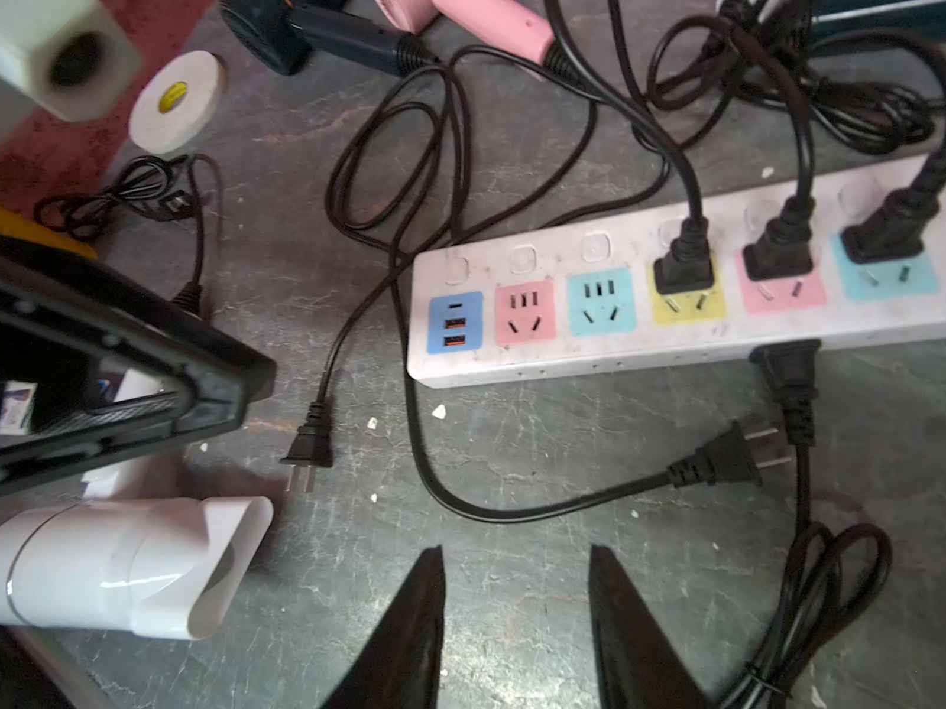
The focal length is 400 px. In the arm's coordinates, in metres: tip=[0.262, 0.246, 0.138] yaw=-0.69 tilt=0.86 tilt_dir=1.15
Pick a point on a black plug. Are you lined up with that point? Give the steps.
Black plug: pixel (684, 269)
Going straight down, the gripper lands at: (590, 538)
Gap right in the picture ≈ 0.057 m
Gap up in the picture ≈ 0.112 m
Picture right, in the arm's axes = (cos(yaw), sin(yaw)) = (cos(-0.69), sin(-0.69)) = (0.771, -0.637)
Picture up, in the arm's axes = (-sin(yaw), cos(yaw)) = (0.637, 0.771)
Move = gap right × picture right + gap up × picture up = 0.057 × (0.771, -0.637) + 0.112 × (0.637, 0.771) = (0.115, 0.050) m
Target = tip + move = (0.262, 0.246) + (0.115, 0.050) = (0.377, 0.296) m
Length of the move = √(0.115² + 0.050²) = 0.125 m
Lined up (within 0.02 m)? 0.125 ≥ 0.02, so no
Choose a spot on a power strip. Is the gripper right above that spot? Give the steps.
Power strip: pixel (546, 303)
Going straight down, the gripper lands at: (590, 538)
Gap right in the picture ≈ -0.013 m
Gap up in the picture ≈ 0.111 m
Picture right, in the arm's axes = (cos(yaw), sin(yaw)) = (cos(-0.69), sin(-0.69)) = (0.771, -0.637)
Picture up, in the arm's axes = (-sin(yaw), cos(yaw)) = (0.637, 0.771)
Move = gap right × picture right + gap up × picture up = -0.013 × (0.771, -0.637) + 0.111 × (0.637, 0.771) = (0.061, 0.094) m
Target = tip + move = (0.262, 0.246) + (0.061, 0.094) = (0.323, 0.340) m
Length of the move = √(0.061² + 0.094²) = 0.112 m
Lined up (within 0.02 m)? 0.112 ≥ 0.02, so no
